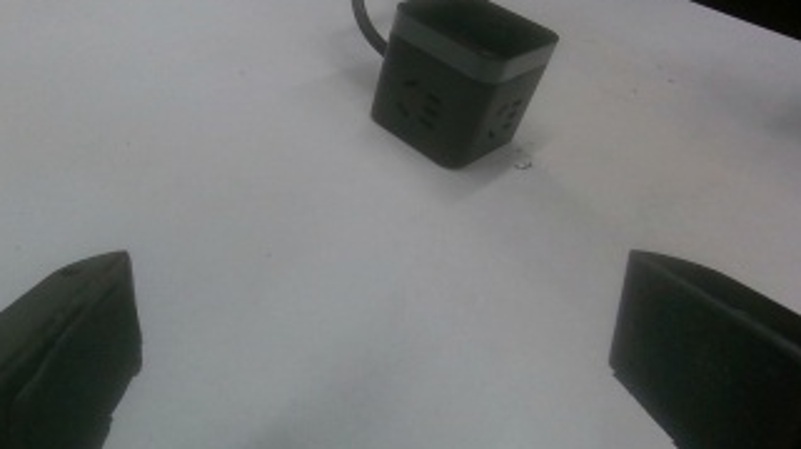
[request] What's the actual width across the cube at (462,78)? Use cm. Tell me briefly.
[reply] Something like 7.4 centimetres.
[request] For this image, determine the depth of the cube at (462,78). Use cm. Tell me briefly.
[reply] The depth is 22.7 centimetres.
